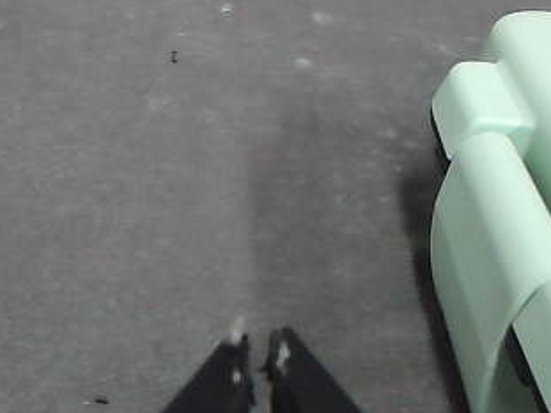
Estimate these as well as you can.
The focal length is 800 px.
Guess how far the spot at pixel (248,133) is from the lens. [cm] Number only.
39.8
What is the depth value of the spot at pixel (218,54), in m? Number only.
0.466
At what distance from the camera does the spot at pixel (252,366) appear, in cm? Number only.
27.6
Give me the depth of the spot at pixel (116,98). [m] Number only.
0.408
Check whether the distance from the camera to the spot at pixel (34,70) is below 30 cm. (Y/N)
N.
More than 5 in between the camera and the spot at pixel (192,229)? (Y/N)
Y.
